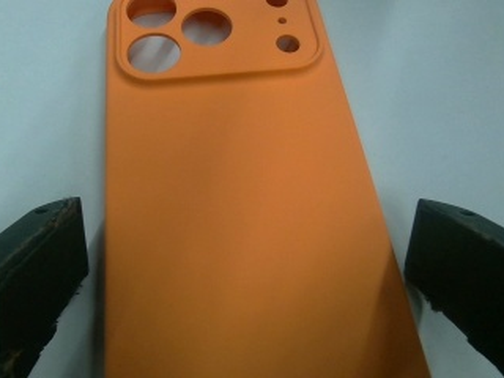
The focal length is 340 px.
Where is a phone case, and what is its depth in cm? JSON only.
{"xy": [244, 213], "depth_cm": 9.1}
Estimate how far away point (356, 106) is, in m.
0.119
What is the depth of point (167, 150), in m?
0.097
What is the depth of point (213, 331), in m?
0.080
